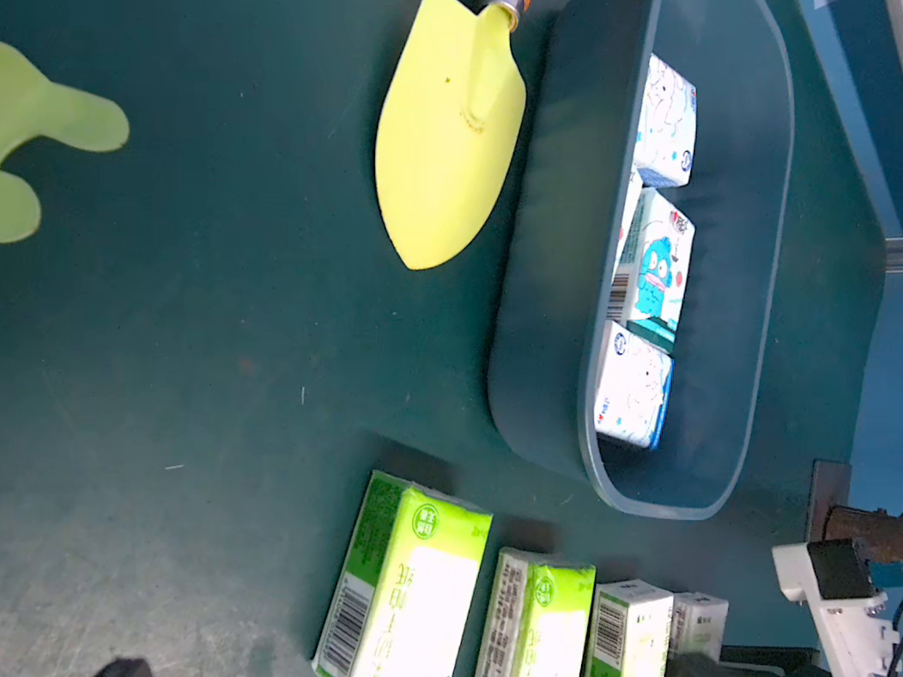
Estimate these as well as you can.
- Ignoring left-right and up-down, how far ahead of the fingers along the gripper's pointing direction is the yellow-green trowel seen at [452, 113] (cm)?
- Something like 18.4 centimeters.
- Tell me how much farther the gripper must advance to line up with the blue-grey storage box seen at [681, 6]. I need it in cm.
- I'd say 27.0 centimeters.
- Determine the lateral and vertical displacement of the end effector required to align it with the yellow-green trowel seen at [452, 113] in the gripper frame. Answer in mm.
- Move the gripper 15 millimeters right and 55 millimeters up.
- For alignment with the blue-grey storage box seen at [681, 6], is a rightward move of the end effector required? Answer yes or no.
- Yes.
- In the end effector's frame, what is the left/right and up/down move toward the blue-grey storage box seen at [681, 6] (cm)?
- You'd move 13.6 centimeters right and 9.3 centimeters up.
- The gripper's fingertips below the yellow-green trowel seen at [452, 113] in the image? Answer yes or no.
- Yes.
